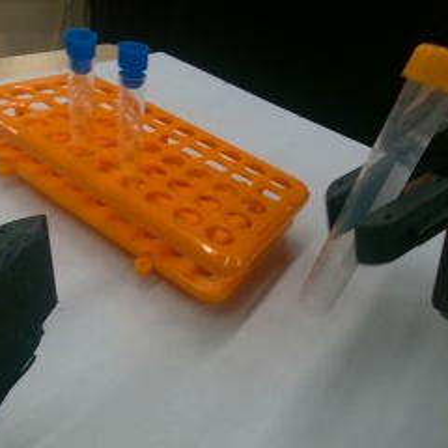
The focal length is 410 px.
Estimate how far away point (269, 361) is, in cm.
23.5
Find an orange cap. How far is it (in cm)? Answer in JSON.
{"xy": [439, 68], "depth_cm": 12.5}
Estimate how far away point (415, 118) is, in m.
0.136
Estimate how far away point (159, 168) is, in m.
0.280
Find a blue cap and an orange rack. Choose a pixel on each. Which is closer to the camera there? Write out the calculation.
Blue cap: at (79, 36), depth ≈ 21.4 cm
Orange rack: at (208, 210), depth ≈ 25.1 cm
Compare the depths: 21.4 < 25.1
Closer: blue cap
